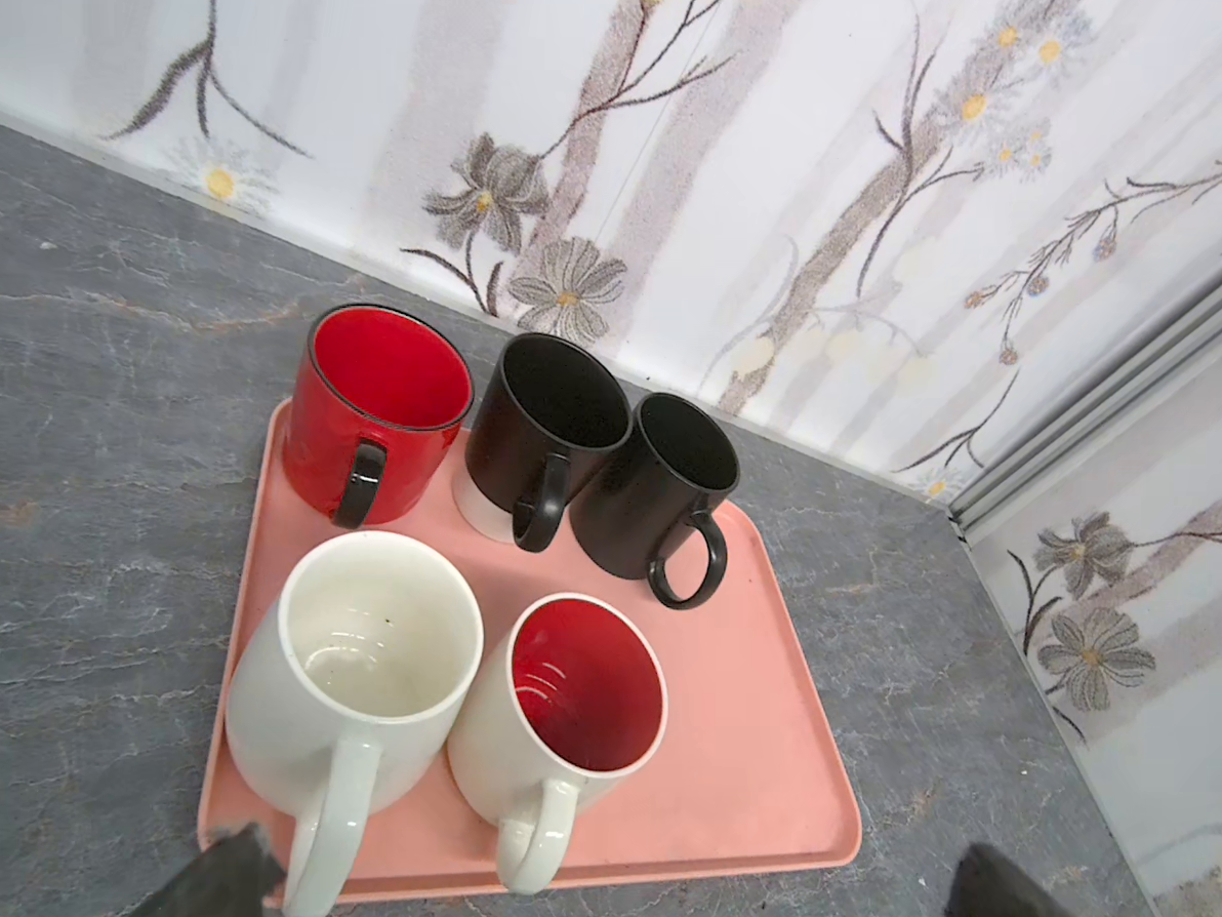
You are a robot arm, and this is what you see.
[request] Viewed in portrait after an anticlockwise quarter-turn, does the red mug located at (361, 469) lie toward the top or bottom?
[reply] bottom
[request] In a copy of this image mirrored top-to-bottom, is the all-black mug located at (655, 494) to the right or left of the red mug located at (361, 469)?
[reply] right
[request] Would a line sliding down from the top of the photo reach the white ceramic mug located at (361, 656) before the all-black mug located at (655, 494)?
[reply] no
